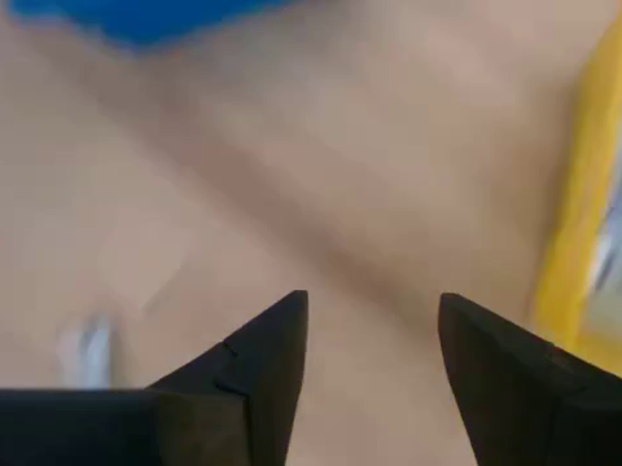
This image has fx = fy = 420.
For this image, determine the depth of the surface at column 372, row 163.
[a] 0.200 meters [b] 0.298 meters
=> [a]
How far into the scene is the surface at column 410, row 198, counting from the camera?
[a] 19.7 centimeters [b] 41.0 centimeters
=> [a]
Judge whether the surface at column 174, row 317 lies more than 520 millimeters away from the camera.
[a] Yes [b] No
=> [b]
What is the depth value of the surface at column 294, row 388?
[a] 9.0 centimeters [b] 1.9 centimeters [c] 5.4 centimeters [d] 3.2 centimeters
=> [a]
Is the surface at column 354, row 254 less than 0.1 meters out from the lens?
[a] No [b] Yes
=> [a]
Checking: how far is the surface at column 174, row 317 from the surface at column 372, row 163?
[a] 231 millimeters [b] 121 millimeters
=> [b]
